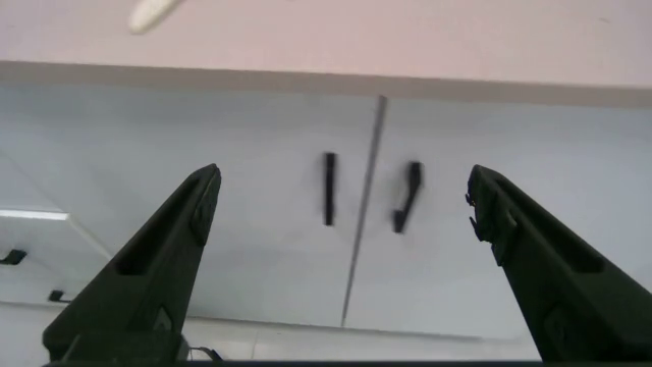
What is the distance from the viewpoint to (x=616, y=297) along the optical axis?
0.068 m

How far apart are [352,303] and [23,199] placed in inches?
19.99

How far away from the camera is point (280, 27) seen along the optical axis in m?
0.251

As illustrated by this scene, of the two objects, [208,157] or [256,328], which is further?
[256,328]

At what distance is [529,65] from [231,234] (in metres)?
0.377

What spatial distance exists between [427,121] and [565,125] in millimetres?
113

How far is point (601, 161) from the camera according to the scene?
299mm

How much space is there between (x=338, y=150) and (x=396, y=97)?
82 mm

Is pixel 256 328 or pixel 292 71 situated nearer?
pixel 292 71

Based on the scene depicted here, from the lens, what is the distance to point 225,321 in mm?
733

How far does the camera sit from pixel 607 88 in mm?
234

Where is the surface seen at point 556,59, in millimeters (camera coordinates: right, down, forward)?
(171, -91, 243)

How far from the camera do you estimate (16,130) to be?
1.021 feet

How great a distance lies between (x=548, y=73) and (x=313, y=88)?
169 millimetres

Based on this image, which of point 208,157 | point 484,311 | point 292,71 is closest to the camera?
point 292,71

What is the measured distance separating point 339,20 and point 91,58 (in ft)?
0.603

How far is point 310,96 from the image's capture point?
0.265m

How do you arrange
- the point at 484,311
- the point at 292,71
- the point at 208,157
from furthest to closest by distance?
the point at 484,311 > the point at 208,157 > the point at 292,71

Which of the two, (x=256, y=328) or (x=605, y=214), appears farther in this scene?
(x=256, y=328)

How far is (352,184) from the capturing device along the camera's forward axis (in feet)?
1.135

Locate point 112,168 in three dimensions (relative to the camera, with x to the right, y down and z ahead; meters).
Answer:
(-0.224, -0.015, 0.350)

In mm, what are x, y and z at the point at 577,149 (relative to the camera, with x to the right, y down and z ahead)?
(222, -30, 291)

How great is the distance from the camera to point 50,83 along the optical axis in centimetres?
25.6
